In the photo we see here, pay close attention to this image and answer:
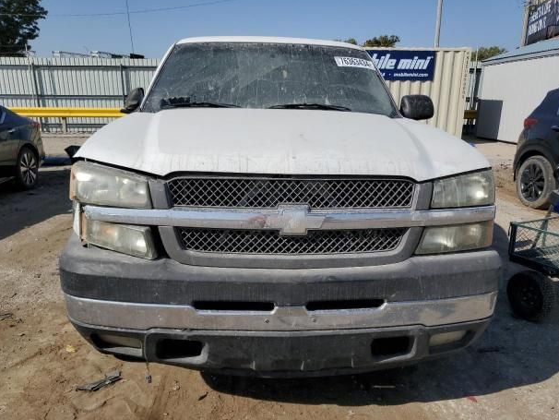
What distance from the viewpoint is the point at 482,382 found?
9.07ft

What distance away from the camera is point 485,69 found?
17573 millimetres

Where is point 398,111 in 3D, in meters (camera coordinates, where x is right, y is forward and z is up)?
(0.91, 3.43, 0.75)

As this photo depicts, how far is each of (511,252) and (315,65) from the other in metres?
2.20

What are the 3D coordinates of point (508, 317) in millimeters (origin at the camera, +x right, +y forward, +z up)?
(1841, 3623, -860)

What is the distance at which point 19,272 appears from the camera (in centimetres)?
432

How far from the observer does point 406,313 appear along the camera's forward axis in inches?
80.7

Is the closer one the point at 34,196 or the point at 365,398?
the point at 365,398

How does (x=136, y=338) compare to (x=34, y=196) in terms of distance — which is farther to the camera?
(x=34, y=196)

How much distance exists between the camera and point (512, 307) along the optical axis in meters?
3.68

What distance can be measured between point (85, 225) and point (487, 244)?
193 cm

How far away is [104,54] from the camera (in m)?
21.0

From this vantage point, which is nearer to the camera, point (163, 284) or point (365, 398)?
point (163, 284)

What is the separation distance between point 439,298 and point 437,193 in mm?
490

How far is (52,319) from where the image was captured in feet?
11.3

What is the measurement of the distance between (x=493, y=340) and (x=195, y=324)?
2.35m

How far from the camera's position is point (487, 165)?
2256mm

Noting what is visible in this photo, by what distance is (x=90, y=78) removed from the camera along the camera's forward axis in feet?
58.3

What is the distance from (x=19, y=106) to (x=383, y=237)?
19.8 meters

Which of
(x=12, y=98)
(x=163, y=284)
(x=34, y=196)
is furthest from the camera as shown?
(x=12, y=98)

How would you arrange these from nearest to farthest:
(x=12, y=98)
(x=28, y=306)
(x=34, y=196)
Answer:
1. (x=28, y=306)
2. (x=34, y=196)
3. (x=12, y=98)

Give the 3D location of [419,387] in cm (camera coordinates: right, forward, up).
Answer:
(84, 272, -107)

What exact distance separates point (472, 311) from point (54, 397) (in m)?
2.30
